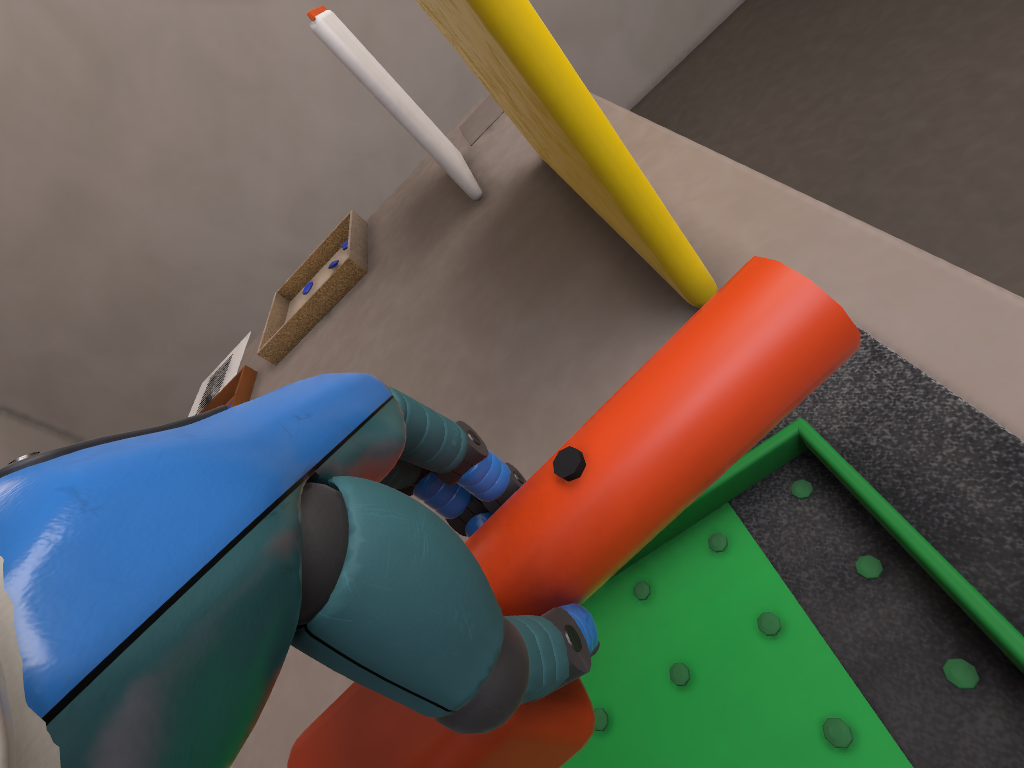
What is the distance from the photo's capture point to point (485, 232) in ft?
2.635

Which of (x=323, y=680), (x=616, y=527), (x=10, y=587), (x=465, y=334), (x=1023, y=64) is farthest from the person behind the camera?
(x=1023, y=64)

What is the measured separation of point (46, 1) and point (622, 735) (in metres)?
2.588

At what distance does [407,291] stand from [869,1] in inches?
71.86

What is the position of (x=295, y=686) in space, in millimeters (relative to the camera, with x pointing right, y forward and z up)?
(-217, 517, -303)

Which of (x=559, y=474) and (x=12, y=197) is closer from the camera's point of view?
(x=559, y=474)

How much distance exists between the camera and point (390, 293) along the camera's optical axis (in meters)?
0.942

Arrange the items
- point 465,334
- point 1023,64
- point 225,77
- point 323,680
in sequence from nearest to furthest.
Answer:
point 323,680
point 465,334
point 1023,64
point 225,77

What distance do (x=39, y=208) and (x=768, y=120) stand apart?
2.726 metres

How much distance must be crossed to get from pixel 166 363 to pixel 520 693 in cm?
299.4

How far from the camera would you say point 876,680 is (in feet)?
0.765

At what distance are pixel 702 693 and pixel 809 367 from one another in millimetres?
221

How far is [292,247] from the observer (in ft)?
7.706

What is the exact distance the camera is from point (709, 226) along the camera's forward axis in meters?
0.473

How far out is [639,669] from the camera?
30.4cm

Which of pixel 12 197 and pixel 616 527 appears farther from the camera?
pixel 12 197

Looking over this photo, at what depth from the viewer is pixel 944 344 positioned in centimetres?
29.2

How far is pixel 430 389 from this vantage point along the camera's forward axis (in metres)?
0.655

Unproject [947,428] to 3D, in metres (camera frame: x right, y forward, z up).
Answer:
(0.225, 0.266, -0.023)

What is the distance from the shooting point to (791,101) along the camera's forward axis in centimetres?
161.7

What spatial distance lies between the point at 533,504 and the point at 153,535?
0.356 ft

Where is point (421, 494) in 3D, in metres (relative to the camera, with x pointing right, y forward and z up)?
(-0.033, 0.185, -0.040)
